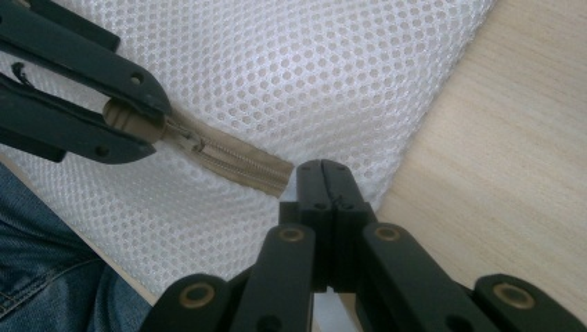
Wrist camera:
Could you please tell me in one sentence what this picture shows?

The picture shows two dark robotic grippers working around a zipper on a white mesh fabric item, which is lying on a light wood-look surface.

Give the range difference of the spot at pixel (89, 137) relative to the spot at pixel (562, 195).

approx. -0.024 meters

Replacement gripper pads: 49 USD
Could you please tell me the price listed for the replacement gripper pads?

49 USD

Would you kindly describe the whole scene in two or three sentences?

A white mesh fabric item with a beige zipper lies on a light, wood-grained surface. One dark gripper reaches in from the upper left and is at one end of the zipper, while another comes up from the bottom of the view. Some blue denim is visible in the lower left corner.

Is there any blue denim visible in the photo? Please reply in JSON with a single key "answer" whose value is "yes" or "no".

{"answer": "yes"}

